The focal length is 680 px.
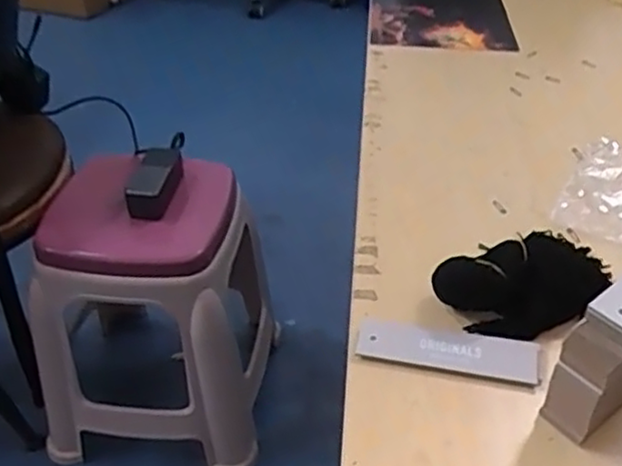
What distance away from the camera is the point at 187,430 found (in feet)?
3.931

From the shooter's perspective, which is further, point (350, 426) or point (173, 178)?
point (173, 178)

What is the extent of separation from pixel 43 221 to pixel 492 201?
0.801m

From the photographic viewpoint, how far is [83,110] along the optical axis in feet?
5.593

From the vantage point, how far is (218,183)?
46.53 inches

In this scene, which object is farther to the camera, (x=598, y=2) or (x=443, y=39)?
(x=598, y=2)

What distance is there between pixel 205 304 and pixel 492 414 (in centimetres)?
68.6

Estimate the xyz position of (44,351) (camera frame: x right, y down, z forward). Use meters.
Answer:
(-0.447, 0.200, 1.175)

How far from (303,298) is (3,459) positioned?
0.792 m

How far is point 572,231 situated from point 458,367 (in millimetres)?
192

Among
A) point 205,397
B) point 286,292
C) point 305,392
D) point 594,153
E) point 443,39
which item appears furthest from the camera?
point 286,292

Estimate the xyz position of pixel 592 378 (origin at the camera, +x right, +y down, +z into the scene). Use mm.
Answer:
(163, 84, 386)

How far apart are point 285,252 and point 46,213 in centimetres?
73.3

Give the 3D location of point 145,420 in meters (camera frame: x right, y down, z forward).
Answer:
(-0.286, 0.325, 1.200)

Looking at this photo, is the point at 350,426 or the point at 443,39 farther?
the point at 443,39

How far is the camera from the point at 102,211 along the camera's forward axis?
1.200 m

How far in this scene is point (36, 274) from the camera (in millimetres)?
1080

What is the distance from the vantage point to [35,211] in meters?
1.184

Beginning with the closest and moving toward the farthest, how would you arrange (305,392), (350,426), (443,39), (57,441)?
(350,426), (443,39), (57,441), (305,392)

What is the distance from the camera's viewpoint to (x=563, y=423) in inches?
16.44

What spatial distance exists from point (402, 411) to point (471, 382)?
5.5cm

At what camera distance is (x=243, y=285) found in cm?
141.7

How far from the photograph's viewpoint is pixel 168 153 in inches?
45.32
